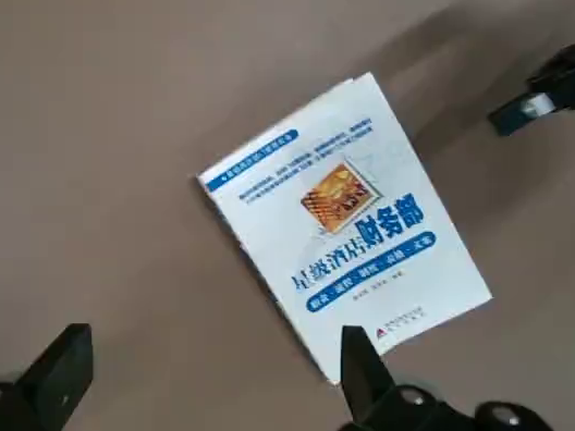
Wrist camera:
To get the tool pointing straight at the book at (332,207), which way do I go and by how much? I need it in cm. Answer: 8.6 centimeters to the right, 1.1 centimeters up
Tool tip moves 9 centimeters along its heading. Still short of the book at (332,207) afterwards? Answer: Yes
